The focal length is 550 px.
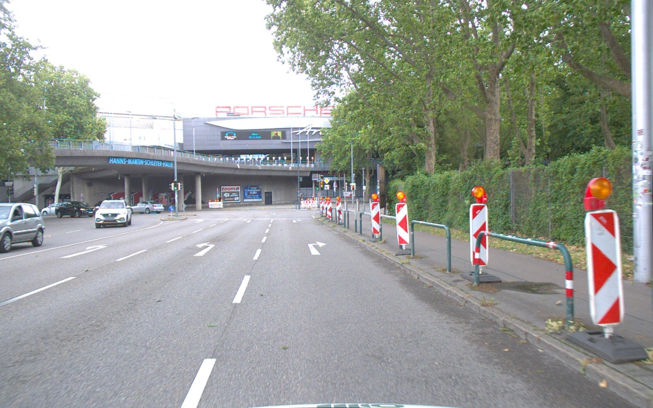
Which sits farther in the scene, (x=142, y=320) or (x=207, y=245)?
(x=207, y=245)

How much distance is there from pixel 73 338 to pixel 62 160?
168 ft

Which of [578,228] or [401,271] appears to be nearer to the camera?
[401,271]

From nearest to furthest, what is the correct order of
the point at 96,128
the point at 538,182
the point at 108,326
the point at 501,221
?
the point at 108,326 < the point at 538,182 < the point at 501,221 < the point at 96,128

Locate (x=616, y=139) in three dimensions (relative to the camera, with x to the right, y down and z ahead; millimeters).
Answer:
(24488, -5055, 47293)

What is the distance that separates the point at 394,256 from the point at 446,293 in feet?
15.9

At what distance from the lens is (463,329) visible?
21.3 ft

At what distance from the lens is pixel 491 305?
734 centimetres

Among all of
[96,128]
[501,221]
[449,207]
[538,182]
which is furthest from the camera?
[96,128]

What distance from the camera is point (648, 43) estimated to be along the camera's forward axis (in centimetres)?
845

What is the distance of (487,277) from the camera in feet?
30.3

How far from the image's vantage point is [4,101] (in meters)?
33.2

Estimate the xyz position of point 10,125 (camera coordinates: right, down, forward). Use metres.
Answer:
(-21.02, -4.70, 35.85)

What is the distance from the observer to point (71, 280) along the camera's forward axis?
10629 mm

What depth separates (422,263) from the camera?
1192 centimetres

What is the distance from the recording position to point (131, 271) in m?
12.0

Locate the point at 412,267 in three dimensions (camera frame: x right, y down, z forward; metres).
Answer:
(1.69, 1.34, 11.57)

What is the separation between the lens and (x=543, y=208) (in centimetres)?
1520

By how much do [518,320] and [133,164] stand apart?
198ft

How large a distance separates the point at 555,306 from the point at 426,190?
19.3m

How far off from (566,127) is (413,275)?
141ft

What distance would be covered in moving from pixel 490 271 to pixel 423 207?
16.6 m

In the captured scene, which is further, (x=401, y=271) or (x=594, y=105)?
(x=594, y=105)
